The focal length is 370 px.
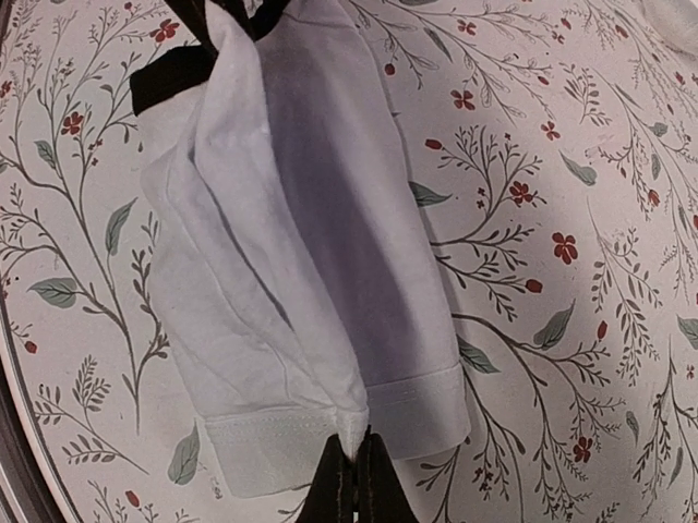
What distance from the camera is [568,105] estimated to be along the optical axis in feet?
0.616

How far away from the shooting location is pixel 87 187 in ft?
0.495

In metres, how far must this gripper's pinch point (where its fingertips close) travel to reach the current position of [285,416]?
0.032

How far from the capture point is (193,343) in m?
0.124

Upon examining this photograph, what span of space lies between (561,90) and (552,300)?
0.132m

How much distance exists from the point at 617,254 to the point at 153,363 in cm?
23.8

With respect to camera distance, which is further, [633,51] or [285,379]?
[633,51]

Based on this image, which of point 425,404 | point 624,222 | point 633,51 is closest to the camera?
point 425,404

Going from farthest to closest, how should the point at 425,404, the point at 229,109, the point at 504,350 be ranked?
1. the point at 504,350
2. the point at 425,404
3. the point at 229,109

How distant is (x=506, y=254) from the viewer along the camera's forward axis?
16.3 cm

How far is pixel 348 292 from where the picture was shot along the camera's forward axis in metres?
0.138

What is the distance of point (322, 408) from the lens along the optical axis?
112 millimetres

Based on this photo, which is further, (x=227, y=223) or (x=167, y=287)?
(x=167, y=287)

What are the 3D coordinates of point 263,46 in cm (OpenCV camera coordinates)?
(-4.3, -10.5, 16.0)

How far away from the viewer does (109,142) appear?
0.514 feet

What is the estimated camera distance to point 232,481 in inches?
5.14

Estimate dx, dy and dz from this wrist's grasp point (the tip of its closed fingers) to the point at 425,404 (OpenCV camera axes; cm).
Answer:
(2.6, 0.1, 3.4)

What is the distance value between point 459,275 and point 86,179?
18.7 cm

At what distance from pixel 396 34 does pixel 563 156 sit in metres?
0.117

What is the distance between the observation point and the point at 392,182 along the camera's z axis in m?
0.147

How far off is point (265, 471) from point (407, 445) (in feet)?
0.180

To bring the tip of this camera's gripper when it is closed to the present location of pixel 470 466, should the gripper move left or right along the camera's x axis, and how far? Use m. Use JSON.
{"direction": "right", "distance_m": 0.051}

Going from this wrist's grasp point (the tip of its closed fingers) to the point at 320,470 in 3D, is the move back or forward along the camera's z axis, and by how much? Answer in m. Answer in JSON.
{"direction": "back", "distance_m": 0.020}

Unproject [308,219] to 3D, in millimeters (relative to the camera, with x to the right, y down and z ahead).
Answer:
(-17, -15, 143)

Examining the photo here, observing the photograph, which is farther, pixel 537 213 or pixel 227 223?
pixel 537 213

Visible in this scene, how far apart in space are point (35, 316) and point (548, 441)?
0.255 meters

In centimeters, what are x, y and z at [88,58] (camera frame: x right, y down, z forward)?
(-16.2, -12.4, 16.7)
